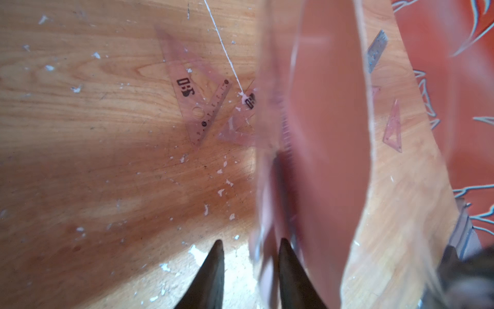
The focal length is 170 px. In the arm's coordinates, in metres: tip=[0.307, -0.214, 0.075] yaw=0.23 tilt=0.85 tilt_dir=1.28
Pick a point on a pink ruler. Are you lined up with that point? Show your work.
Pink ruler: at (199, 112)
Spot straight below the gripper: (215, 230)
Error right in the image ≈ -0.020 m
Error up in the image ≈ 0.095 m
Image right, in the arm's axes = (cos(yaw), sin(yaw)) = (cos(0.23), sin(0.23)) = (0.974, 0.228)
Image up, in the arm's axes = (-sin(yaw), cos(yaw)) = (-0.228, 0.974)
Move = error right × image right + error up × image up = -0.020 × (0.974, 0.228) + 0.095 × (-0.228, 0.974) = (-0.041, 0.088) m
Goal = tip + move = (0.307, -0.214) + (-0.041, 0.088) = (0.266, -0.126) m
Length of the move = √((-0.041)² + 0.088²) = 0.097 m
Lined up (within 0.02 m)? 0.097 ≥ 0.02, so no
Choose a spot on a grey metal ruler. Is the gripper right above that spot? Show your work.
Grey metal ruler: at (374, 52)
Spot straight below the gripper: (215, 230)
Error right in the image ≈ 0.324 m
Error up in the image ≈ 0.298 m
Image right, in the arm's axes = (cos(yaw), sin(yaw)) = (cos(0.23), sin(0.23)) = (0.974, 0.228)
Image up, in the arm's axes = (-sin(yaw), cos(yaw)) = (-0.228, 0.974)
Move = error right × image right + error up × image up = 0.324 × (0.974, 0.228) + 0.298 × (-0.228, 0.974) = (0.248, 0.364) m
Goal = tip + move = (0.307, -0.214) + (0.248, 0.364) = (0.555, 0.150) m
Length of the move = √(0.248² + 0.364²) = 0.440 m
Lined up (within 0.02 m)? 0.440 ≥ 0.02, so no
